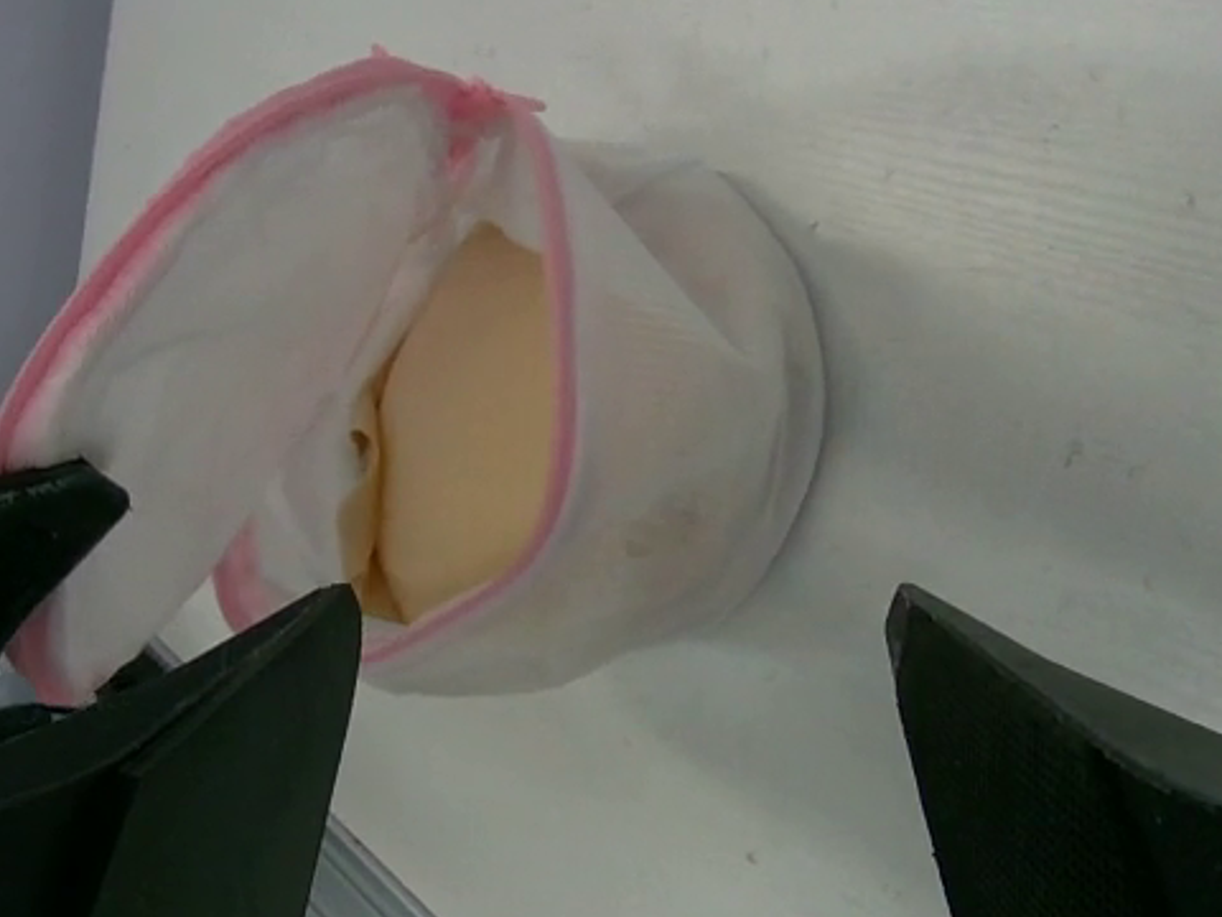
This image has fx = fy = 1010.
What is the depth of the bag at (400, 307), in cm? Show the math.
True span ≈ 13.4 cm
Edges: (395, 59), (410, 688)
Span in the image = sqrt((410 - 395)^2 + (688 - 59)^2) = 629 px
Depth = focal length * true span / span in the image = 1010 * 13.4 / 629 = 21.5 cm
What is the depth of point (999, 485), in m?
0.27
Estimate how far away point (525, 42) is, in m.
0.38
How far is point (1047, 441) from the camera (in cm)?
25.7
